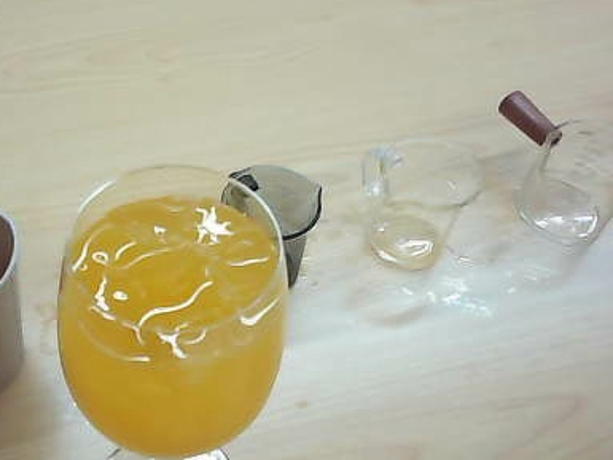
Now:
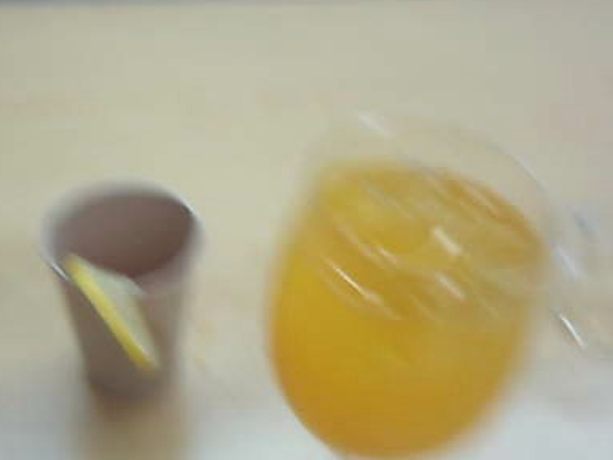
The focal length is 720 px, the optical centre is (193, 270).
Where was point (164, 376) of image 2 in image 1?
[8, 369]
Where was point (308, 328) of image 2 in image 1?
[85, 369]
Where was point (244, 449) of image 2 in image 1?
hidden
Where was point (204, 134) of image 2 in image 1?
[27, 96]
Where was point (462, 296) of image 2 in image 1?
[202, 334]
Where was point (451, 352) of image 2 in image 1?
[202, 380]
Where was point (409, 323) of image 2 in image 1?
[162, 364]
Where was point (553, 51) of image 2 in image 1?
out of view
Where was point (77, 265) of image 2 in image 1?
out of view
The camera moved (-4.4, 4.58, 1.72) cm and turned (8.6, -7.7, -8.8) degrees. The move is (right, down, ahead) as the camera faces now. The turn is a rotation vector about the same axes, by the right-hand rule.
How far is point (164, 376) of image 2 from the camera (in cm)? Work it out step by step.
Same point in image 1: (8, 369)
Lens distortion: small
Corrected for the turn = (8, 369) rotated by (-8.6, 7.7, 8.8) degrees = (83, 455)
Disparity in x = 83 - 164 = -81 px
Pixels from centre = 83 - 193 = -110 px
Depth = (focal length * move right - pixels from centre * move ahead) / disparity = (720 * (-4.4) - (-110) * 1.72) / (-81) = (-3168 - (-189.2)) / (-81) = -2978.8 / (-81) = 36.8 cm
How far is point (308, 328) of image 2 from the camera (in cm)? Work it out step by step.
Same point in image 1: (85, 369)
Lens distortion: small
Corrected for the turn = (85, 369) rotated by (-8.6, 7.7, 8.8) degrees = (158, 469)
Disparity in x = 158 - 308 = -150 px
Pixels from centre = 158 - 193 = -35 px
Depth = (focal length * move right - pixels from centre * move ahead) / disparity = (720 * (-4.4) - (-35) * 1.72) / (-150) = (-3168 - (-60.2)) / (-150) = -3107.8 / (-150) = 20.7 cm
